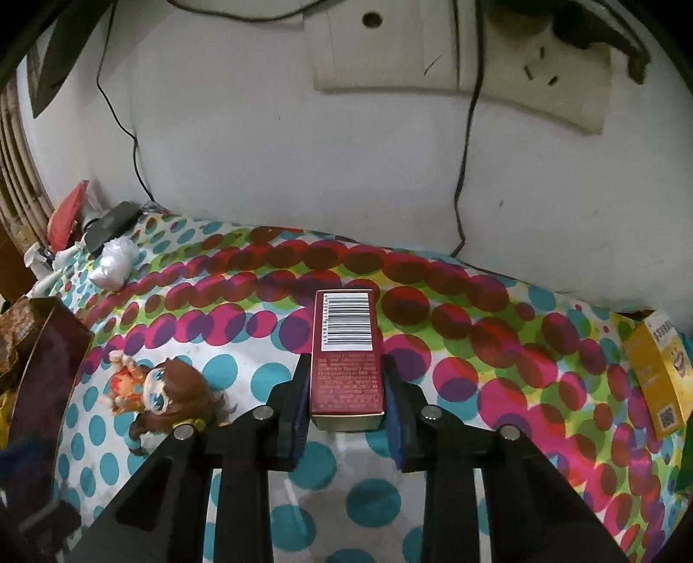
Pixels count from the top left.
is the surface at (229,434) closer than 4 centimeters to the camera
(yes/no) no
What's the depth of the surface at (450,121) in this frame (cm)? ~12.4 centimeters
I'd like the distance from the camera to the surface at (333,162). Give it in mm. ~177 millimeters
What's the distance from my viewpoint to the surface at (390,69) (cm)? ~11.3 centimeters
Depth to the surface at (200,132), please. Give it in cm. ~19.1 centimeters
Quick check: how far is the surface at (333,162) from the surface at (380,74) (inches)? ~2.9 inches
